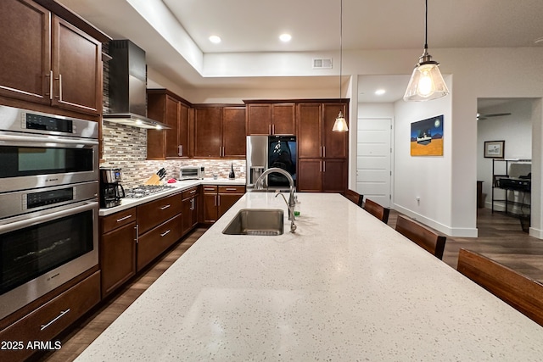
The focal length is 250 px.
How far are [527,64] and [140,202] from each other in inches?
239

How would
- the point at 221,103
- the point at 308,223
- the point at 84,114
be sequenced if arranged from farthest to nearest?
the point at 221,103 > the point at 84,114 > the point at 308,223

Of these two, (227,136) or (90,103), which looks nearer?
(90,103)

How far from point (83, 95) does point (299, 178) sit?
329cm

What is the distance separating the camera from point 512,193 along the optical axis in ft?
21.0

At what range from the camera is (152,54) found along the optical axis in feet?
11.2

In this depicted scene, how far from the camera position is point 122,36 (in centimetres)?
290

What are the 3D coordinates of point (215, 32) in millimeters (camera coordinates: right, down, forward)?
(-815, -2144, 3619)

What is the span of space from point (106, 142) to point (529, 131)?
8.46 meters

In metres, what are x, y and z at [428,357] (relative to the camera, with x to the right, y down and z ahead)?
(0.31, 0.35, 0.50)

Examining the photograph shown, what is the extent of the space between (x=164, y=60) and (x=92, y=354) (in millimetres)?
3938

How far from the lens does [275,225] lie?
1.97m

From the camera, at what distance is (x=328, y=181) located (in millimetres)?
4480

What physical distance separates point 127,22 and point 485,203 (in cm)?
899

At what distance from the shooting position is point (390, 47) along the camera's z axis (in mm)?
4047

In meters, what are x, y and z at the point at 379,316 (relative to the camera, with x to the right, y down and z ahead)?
(0.27, 0.34, 0.64)

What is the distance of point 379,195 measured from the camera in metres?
6.51

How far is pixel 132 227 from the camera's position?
8.16 feet

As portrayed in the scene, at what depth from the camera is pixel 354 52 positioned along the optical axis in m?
4.18

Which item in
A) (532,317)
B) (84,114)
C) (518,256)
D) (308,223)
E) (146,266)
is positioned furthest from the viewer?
(518,256)

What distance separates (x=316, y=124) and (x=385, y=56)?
1.56 m

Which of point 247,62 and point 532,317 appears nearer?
point 532,317

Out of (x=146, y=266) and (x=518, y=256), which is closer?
(x=146, y=266)
